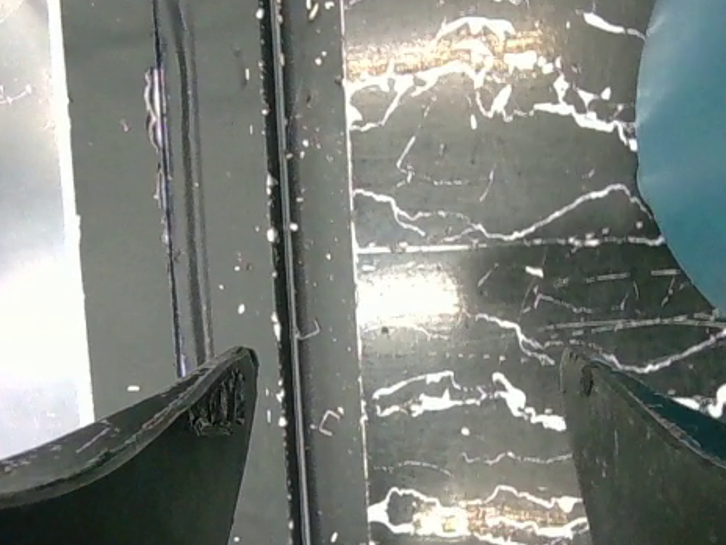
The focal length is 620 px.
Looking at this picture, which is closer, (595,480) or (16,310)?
(595,480)

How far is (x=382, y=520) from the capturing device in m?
0.319

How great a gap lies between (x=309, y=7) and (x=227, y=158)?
0.089m

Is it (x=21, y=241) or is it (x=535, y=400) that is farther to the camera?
(x=21, y=241)

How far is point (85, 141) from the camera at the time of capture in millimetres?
356

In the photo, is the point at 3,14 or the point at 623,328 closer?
the point at 623,328

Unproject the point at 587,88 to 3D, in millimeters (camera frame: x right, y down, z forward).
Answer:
(104, -85, 276)

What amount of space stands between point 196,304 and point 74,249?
8.3cm

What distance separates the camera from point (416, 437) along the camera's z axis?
311mm

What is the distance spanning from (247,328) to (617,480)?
0.832 ft

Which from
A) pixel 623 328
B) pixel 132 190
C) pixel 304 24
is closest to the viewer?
pixel 623 328

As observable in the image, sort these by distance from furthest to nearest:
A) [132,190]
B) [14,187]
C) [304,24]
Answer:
[14,187] → [132,190] → [304,24]

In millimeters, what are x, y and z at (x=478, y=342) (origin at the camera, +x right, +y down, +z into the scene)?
(57, 34, 299)

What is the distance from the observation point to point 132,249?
0.351 meters

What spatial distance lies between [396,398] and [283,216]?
0.113 metres

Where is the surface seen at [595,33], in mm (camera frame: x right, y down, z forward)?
(107, -110, 274)

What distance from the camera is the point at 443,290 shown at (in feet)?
0.993

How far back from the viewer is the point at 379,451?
0.317 m

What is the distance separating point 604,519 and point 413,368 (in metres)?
0.198

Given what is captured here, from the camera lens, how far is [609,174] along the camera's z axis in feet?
0.903

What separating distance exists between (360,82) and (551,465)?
21.2 centimetres

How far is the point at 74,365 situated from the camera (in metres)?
0.369

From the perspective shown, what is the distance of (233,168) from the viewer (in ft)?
1.092
